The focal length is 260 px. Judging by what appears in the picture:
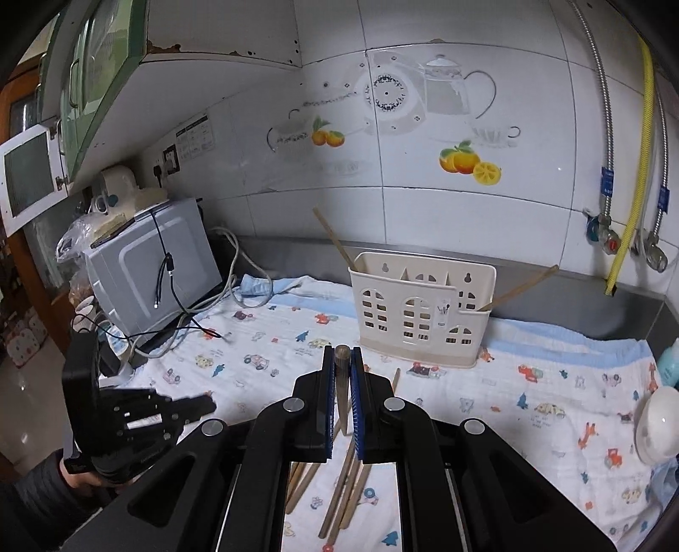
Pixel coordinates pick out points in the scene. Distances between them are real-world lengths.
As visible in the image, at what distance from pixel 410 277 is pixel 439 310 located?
0.08 metres

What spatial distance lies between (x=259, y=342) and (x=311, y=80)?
486mm

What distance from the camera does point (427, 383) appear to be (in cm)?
33.6

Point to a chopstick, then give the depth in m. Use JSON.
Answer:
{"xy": [342, 382], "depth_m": 0.118}

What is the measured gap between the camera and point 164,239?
0.48m

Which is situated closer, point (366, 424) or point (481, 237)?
point (366, 424)

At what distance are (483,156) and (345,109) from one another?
0.771ft

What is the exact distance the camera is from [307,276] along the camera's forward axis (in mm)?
558

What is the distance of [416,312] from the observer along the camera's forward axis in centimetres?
32.7

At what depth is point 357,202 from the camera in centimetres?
45.5

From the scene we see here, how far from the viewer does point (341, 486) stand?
0.23 metres

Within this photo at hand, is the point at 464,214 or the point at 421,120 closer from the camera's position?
the point at 421,120

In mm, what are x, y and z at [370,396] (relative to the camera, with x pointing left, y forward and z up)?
(-11, 88, -39)

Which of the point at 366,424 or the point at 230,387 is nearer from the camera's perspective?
the point at 366,424

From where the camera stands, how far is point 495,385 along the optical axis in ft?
1.01

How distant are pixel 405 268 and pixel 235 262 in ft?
1.36

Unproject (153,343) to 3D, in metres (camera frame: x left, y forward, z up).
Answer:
(0.421, 0.477, -0.124)

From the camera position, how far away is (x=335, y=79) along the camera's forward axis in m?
0.34
